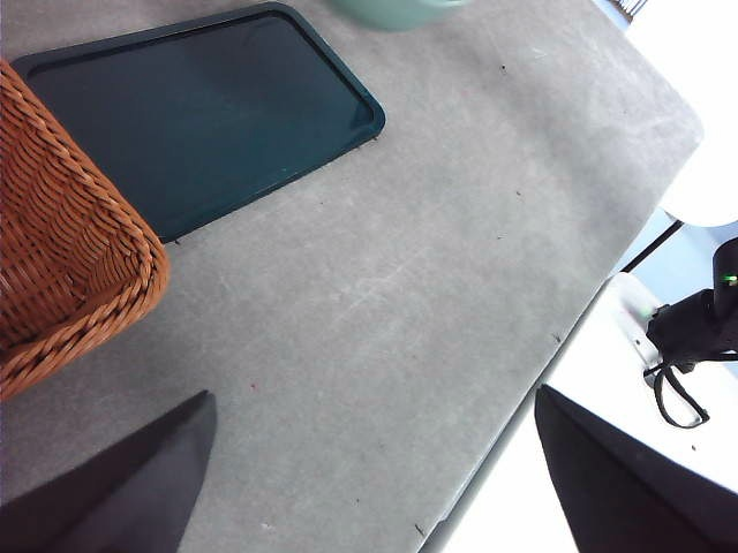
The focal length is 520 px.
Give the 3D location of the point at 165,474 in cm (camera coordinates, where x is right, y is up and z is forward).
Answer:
(-3.9, -3.7, 9.8)

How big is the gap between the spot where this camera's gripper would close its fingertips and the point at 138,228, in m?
0.21

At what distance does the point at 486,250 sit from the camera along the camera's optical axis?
1.601ft

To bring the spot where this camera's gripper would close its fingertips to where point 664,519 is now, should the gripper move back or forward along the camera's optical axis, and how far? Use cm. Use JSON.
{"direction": "back", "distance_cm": 4.8}

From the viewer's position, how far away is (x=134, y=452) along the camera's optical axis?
92 mm

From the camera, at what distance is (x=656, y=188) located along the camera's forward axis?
26.97 inches

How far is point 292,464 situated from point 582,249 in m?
0.38

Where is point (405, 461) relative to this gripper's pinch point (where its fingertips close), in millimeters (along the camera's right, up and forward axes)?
(18, -96, 234)

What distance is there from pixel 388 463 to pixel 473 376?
10.5cm

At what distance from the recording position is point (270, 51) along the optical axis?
476 mm

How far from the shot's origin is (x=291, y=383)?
346mm

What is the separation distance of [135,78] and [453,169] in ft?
0.95

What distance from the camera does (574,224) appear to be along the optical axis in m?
0.57

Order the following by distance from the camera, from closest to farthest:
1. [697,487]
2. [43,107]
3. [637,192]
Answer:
1. [697,487]
2. [43,107]
3. [637,192]

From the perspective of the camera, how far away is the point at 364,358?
379 mm

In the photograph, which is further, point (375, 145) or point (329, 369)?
point (375, 145)

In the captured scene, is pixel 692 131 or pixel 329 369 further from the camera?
pixel 692 131

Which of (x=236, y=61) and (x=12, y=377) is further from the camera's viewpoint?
(x=236, y=61)

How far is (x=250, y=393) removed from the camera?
1.088 ft

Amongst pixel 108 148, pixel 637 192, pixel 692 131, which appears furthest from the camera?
pixel 692 131

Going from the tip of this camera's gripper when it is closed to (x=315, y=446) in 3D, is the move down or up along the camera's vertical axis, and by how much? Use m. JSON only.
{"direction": "down", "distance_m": 0.079}

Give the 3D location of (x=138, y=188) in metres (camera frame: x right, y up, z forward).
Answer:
(-0.162, 0.060, 0.357)

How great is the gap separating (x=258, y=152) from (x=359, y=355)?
0.18 meters

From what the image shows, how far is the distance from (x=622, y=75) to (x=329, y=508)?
0.76 metres

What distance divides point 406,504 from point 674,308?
347 millimetres

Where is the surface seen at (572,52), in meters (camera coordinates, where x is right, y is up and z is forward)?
(0.279, 0.322, 0.755)

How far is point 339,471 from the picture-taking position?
33.4 cm
